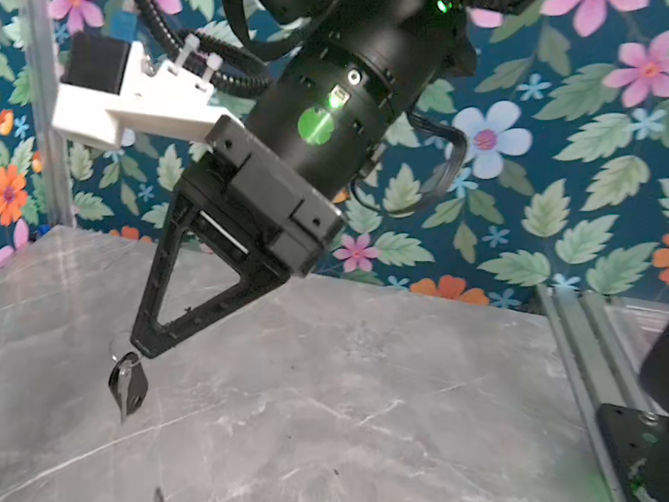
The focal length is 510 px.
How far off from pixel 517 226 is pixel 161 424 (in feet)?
1.702

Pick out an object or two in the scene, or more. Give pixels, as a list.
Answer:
- pale label (127, 387)

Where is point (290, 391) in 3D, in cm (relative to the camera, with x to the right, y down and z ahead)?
(-4.9, 13.6, 53.9)

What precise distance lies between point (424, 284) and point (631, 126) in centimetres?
28.0

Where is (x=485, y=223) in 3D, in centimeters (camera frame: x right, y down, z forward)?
(18.1, -3.2, 77.2)

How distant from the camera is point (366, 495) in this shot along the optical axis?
1.495 ft

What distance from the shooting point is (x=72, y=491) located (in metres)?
0.387

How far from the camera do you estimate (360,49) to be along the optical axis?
234mm

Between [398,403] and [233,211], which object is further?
[398,403]

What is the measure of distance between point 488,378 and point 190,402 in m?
0.316

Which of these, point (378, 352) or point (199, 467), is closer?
point (199, 467)

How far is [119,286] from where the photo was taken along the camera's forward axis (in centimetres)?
64.5

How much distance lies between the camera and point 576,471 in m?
0.528

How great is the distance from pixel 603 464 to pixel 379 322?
0.237m

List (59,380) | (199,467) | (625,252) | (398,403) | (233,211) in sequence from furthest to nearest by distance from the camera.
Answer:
(625,252) > (398,403) > (59,380) > (199,467) > (233,211)

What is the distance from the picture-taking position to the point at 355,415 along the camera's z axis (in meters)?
0.531

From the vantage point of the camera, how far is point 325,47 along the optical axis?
23.7cm

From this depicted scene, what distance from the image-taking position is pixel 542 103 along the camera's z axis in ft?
2.297
